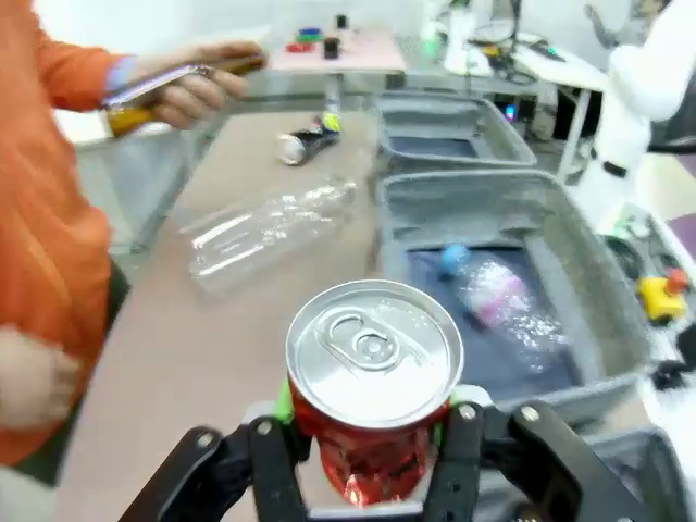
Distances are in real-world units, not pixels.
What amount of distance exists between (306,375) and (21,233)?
33.2 cm

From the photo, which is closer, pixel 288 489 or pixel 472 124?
pixel 288 489

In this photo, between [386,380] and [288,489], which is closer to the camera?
[288,489]

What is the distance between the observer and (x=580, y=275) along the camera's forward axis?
1.246ft

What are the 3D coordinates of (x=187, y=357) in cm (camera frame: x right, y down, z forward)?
(-16.7, 9.3, 38.0)

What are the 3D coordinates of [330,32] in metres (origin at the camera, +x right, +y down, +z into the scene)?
(-0.108, -1.386, 2.038)

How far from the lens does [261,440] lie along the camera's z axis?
0.317 feet

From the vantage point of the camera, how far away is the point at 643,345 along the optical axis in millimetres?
263

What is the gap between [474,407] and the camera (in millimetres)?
105

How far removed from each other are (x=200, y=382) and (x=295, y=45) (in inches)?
72.09

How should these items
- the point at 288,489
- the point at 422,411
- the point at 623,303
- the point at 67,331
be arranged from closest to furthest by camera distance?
the point at 288,489, the point at 422,411, the point at 623,303, the point at 67,331

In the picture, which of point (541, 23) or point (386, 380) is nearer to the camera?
point (386, 380)

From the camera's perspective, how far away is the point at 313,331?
4.54 inches

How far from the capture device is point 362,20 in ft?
8.20

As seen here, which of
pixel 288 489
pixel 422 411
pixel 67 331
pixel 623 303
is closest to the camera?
pixel 288 489

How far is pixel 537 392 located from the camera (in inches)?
13.36

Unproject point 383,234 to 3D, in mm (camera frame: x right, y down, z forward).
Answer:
(34, -32, 378)

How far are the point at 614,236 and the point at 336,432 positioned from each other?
2.634ft

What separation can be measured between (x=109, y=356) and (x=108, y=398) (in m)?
0.06

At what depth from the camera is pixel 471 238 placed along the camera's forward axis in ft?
1.57

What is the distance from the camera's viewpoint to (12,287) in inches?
10.03

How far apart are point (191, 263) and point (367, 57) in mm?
1476

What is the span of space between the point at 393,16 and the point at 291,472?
3.06m
